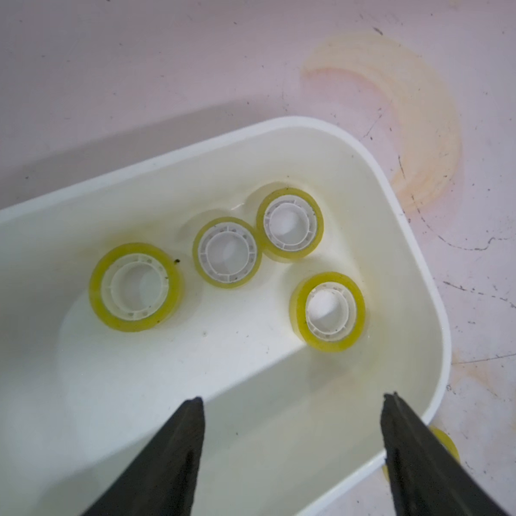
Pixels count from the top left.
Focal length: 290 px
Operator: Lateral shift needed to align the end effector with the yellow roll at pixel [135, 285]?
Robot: left 4 in
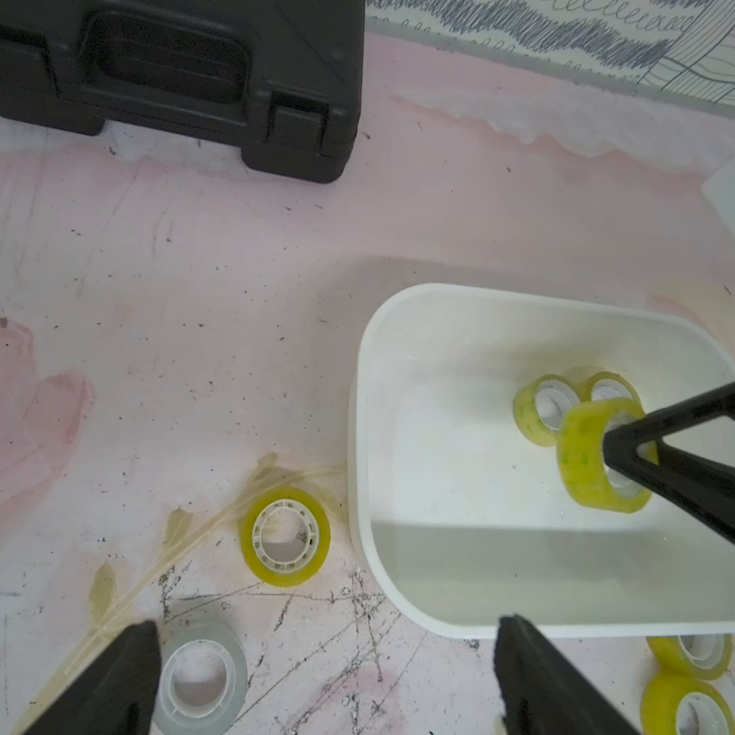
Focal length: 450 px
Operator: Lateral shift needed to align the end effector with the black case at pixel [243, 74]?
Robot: left 2 in
